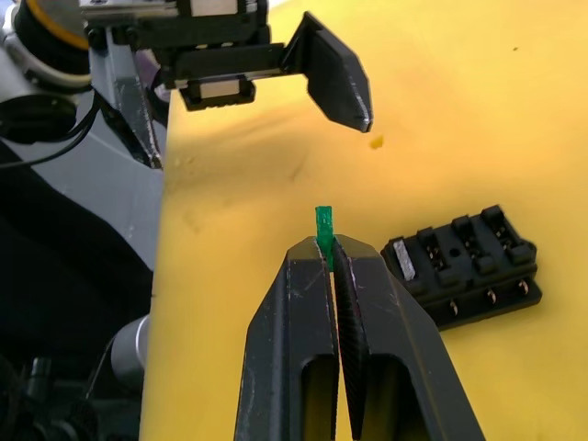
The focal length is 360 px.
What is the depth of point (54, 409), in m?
0.323
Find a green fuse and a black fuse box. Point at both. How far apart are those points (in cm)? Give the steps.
Green fuse: pixel (325, 238), depth ≈ 9.3 cm
Black fuse box: pixel (469, 270), depth ≈ 16.5 cm
Difference across the image ≈ 7.5 cm
Depth difference = 16.5 - 9.3 = 7.2 cm
Distance = √(difference across the image² + depth difference²) = √(7.5² + 7.2²) = 10.4 cm
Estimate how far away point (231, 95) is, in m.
0.184
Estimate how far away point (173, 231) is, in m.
0.280
